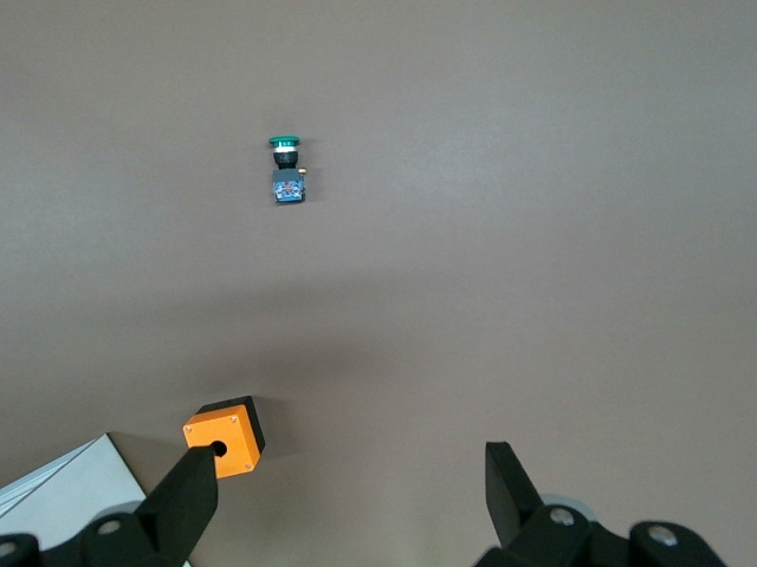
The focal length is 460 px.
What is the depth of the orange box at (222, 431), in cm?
60.7
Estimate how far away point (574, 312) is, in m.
0.61
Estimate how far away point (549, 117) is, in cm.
56.6
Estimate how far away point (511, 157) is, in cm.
57.5
